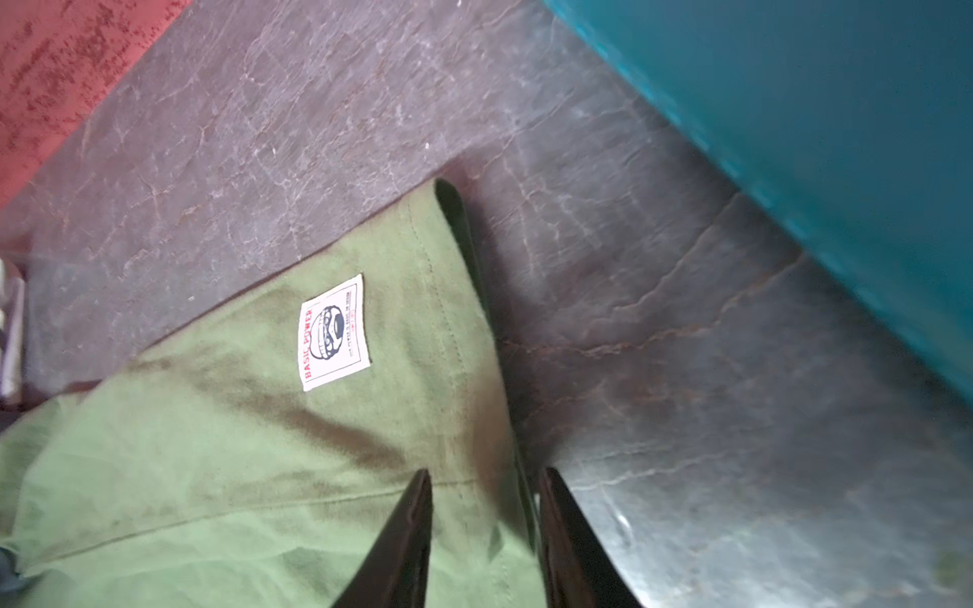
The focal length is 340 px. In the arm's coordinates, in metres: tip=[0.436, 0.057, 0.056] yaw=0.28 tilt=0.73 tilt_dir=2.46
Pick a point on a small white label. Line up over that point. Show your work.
Small white label: pixel (332, 349)
Spot straight below the gripper: (515, 457)
Offset right in the picture ~ -0.082 m
Offset up in the picture ~ 0.035 m
Picture right, in the arm's axes = (cos(yaw), sin(yaw)) = (cos(0.28), sin(0.28)) = (0.961, 0.276)
Picture up, in the arm's axes = (-sin(yaw), cos(yaw)) = (-0.276, 0.961)
Move = offset right * picture right + offset up * picture up = -0.082 * (0.961, 0.276) + 0.035 * (-0.276, 0.961) = (-0.088, 0.011) m
New position = tip + move = (0.436, 0.057) + (-0.088, 0.011) = (0.348, 0.068) m
Distance to move = sqrt((-0.088)**2 + 0.011**2) = 0.089 m
Lined up already (within 0.02 m)? 0.089 >= 0.02, so no
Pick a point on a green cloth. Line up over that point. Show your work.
Green cloth: pixel (197, 484)
Spot straight below the gripper: (515, 457)
Offset right in the picture ~ -0.174 m
Offset up in the picture ~ -0.033 m
Picture right, in the arm's axes = (cos(yaw), sin(yaw)) = (cos(0.28), sin(0.28)) = (0.961, 0.276)
Picture up, in the arm's axes = (-sin(yaw), cos(yaw)) = (-0.276, 0.961)
Move = offset right * picture right + offset up * picture up = -0.174 * (0.961, 0.276) + (-0.033) * (-0.276, 0.961) = (-0.158, -0.080) m
New position = tip + move = (0.436, 0.057) + (-0.158, -0.080) = (0.278, -0.023) m
Distance to move = sqrt((-0.158)**2 + (-0.080)**2) = 0.177 m
Lined up already (within 0.02 m)? 0.177 >= 0.02, so no
